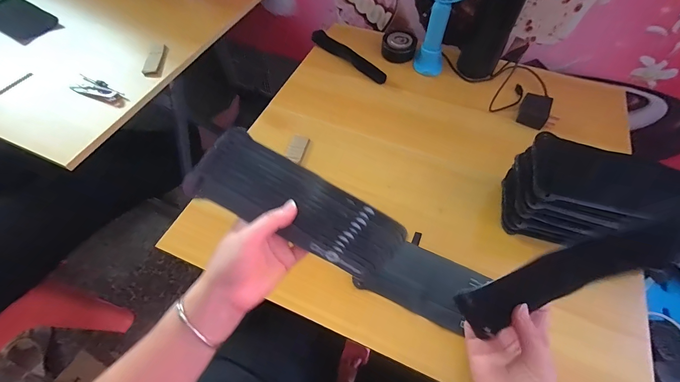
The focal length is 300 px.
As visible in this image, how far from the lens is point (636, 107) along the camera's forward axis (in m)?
0.661

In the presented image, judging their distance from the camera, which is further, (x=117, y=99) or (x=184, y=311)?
(x=117, y=99)

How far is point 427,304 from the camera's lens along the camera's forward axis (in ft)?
1.199

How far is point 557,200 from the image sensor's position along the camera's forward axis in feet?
1.172

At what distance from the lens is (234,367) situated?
402 millimetres

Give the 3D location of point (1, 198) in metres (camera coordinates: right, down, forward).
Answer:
(-0.668, 0.015, 0.597)

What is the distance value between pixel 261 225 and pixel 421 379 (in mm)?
301

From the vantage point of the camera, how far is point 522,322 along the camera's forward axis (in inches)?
10.72

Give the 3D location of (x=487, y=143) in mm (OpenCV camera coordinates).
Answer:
(268, -86, 548)

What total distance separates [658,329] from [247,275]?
56.4 centimetres

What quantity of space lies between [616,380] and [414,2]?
0.747 m

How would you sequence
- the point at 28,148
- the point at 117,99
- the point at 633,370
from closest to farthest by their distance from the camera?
the point at 633,370
the point at 117,99
the point at 28,148

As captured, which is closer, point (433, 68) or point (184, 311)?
point (184, 311)

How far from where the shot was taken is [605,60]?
2.101 ft

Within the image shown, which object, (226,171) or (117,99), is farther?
(117,99)

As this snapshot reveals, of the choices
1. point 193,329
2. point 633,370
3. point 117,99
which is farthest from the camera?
point 117,99

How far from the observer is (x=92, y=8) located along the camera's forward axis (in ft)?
2.563

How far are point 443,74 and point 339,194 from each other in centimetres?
48.2

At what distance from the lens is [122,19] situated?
76.8 centimetres

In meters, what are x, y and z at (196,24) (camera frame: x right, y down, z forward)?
(-0.369, -0.428, 0.777)

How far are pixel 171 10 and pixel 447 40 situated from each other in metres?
0.719

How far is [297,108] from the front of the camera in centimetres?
58.5

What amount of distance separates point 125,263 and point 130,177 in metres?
0.300
